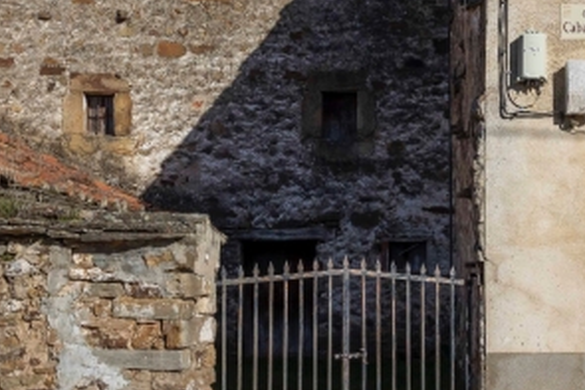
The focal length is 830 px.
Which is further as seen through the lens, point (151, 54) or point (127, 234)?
point (151, 54)

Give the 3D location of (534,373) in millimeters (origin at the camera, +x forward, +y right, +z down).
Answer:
(6791, 1931, 1401)

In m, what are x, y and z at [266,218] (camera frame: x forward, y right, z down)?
(11.01, -0.33, 0.29)

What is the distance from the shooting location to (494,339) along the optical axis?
680cm

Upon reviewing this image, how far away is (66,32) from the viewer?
1100 centimetres

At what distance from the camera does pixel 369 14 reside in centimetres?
1091

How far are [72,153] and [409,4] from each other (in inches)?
193

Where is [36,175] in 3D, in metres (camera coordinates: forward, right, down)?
(9.00, -2.74, -0.23)

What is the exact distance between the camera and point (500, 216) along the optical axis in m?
6.72

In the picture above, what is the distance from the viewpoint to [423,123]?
36.0 feet

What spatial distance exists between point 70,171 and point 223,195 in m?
1.98

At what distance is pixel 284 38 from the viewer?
11.0 meters

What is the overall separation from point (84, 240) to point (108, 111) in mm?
5568

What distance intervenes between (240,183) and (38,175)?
9.36 ft

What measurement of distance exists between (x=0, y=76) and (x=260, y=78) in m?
3.49

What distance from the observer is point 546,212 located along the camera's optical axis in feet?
22.0

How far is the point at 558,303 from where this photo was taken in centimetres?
674

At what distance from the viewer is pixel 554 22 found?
660 cm

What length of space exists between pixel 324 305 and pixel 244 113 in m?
2.73

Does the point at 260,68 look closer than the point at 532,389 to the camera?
No

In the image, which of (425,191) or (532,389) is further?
(425,191)
